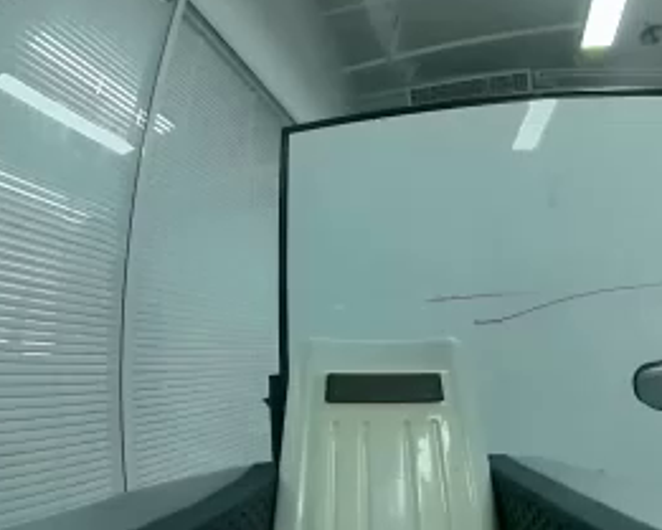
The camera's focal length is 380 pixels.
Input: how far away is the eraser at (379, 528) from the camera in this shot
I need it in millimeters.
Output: approx. 74 millimeters
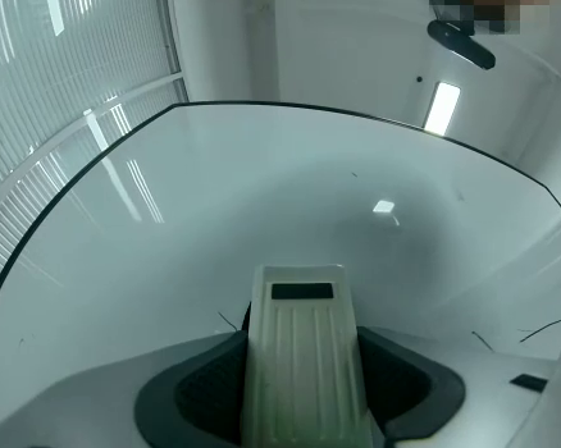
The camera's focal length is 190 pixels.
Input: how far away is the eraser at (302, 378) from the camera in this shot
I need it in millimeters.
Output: approx. 67 millimeters
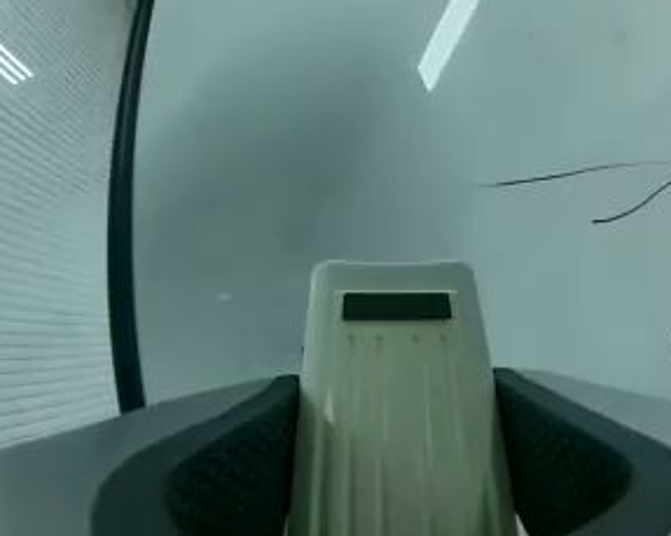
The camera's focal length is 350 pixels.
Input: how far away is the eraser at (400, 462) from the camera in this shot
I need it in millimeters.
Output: approx. 79 millimeters
